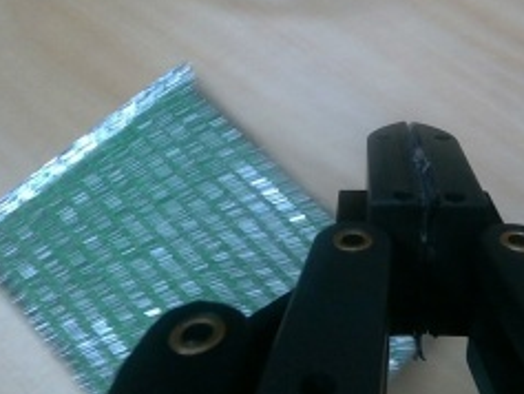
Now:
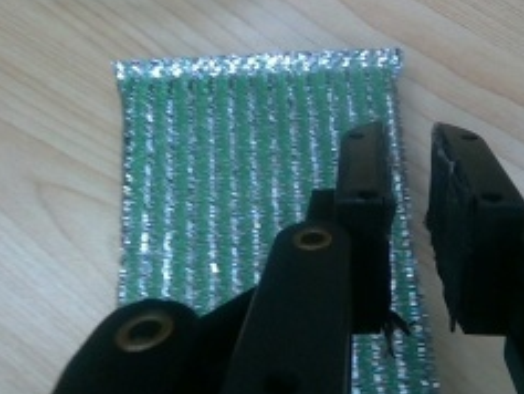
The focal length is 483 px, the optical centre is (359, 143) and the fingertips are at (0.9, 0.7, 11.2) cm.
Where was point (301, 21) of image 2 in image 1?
[430, 23]
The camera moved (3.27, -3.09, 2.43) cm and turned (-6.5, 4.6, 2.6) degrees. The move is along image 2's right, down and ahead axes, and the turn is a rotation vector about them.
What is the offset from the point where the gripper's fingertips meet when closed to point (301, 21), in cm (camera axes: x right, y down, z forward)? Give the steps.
Same point in image 1: (430, 23)
Lens distortion: small
Without the rotation = (430, 23) rotated by (6.5, -4.6, -2.6) degrees = (386, -38)
Parallax in x = 386 - 301 = 85 px
Pixels from centre = 386 - 359 = 27 px
Depth = (focal length * move right - pixels from centre * move ahead) / parallax = (483 * 3.27 - 27 * 2.43) / 85 = (1579.41 - 65.61) / 85 = 1513.8 / 85 = 17.8 cm
Right of the camera = (x - centre x) * depth / focal length = (301 - 359) * 17.8 / 483 = -2.1 cm
Down from the camera = (y - centre y) * depth / focal length = (21 - 143) * 17.8 / 483 = -4.5 cm
From the fingertips = (right, down, depth) - fingertips = (-2.1, -4.5, 17.8) - (0.9, 0.7, 11.2) = (-3.0, -5.2, 6.6) cm
Between the fingers? no
